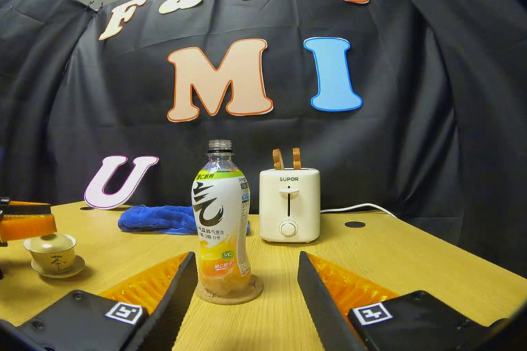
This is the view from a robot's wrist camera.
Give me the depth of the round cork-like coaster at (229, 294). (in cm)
Roughly 22.8 cm.

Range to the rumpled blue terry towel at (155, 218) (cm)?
Roughly 46.9 cm.

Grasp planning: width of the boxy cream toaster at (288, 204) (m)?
Roughly 0.123 m.

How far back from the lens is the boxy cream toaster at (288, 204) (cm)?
Roughly 42.7 cm.

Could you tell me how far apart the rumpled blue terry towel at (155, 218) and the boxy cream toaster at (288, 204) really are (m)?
Roughly 0.306 m.

